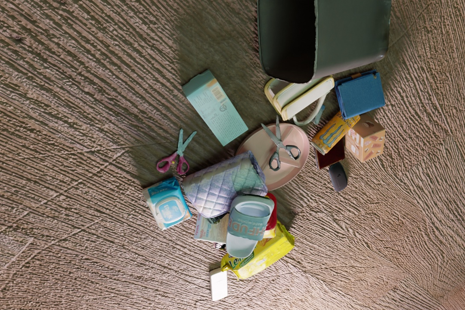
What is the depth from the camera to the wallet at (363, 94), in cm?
105.1
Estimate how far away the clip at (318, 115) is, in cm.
106.9
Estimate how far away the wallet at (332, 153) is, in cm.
117.5
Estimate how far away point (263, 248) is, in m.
1.225
